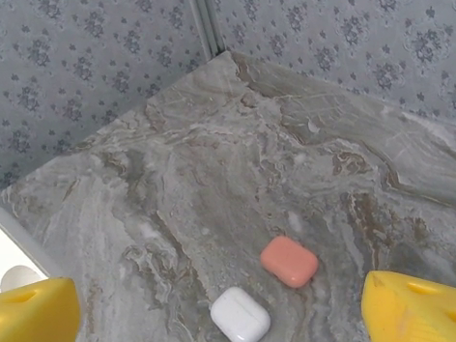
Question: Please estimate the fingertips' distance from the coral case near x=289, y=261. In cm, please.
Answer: 33.1 cm in a straight line.

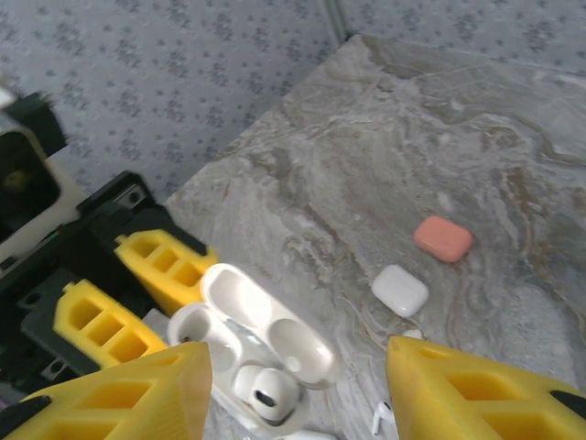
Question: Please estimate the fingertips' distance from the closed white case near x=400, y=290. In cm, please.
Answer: 32.1 cm in a straight line.

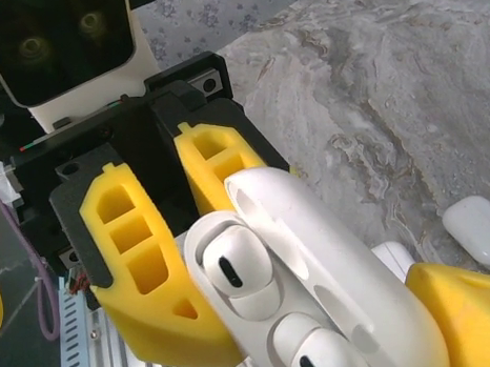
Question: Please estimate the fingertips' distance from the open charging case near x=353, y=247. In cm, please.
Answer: 3.5 cm in a straight line.

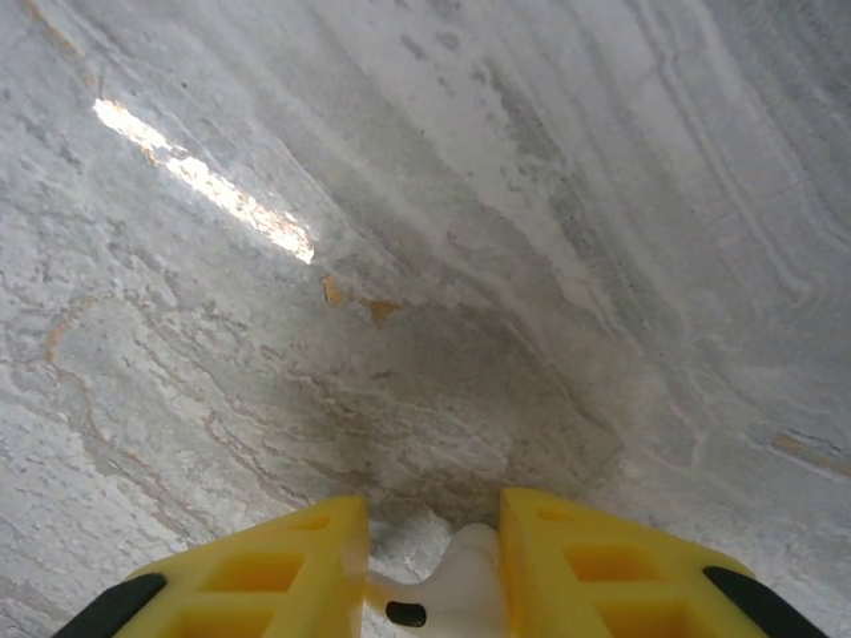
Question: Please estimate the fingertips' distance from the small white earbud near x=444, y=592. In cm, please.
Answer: 1.4 cm in a straight line.

